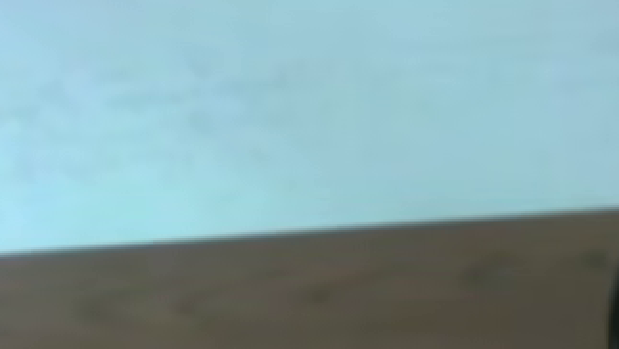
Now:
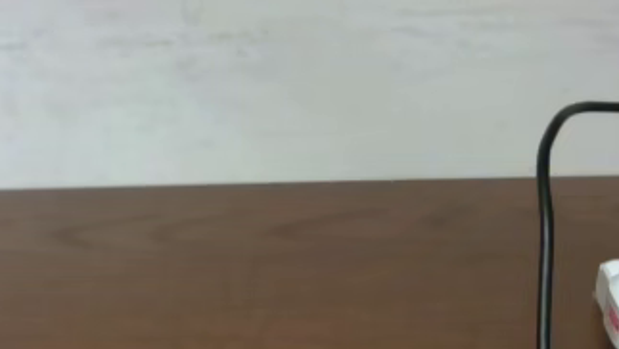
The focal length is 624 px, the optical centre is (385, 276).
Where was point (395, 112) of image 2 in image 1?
[424, 152]
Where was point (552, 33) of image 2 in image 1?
[593, 60]
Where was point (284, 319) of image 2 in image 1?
out of view
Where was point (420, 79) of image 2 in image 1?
[450, 117]
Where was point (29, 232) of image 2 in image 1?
[51, 305]
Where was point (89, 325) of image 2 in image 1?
out of view
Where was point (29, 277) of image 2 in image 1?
out of view
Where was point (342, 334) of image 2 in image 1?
out of view
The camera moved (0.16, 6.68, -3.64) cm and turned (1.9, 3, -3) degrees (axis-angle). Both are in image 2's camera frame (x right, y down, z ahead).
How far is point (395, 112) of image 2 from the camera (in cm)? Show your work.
In image 1: (424, 152)
Lens distortion: small
Without the rotation = (424, 152) rotated by (-1.9, -3, 3) degrees = (397, 175)
Parallax in y = 175 - 112 = 63 px
Pixels from centre = 175 - 276 = -101 px
Depth = (focal length · move down - pixels from centre · move ahead) / parallax = (624 · 6.68 - (-101) · (-3.64)) / 63 = (4168.32 - 367.64) / 63 = 3800.68 / 63 = 60.3 cm
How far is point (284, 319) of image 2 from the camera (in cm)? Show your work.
In image 1: out of view, so can't triangulate
Depth ≈ 42.5 cm
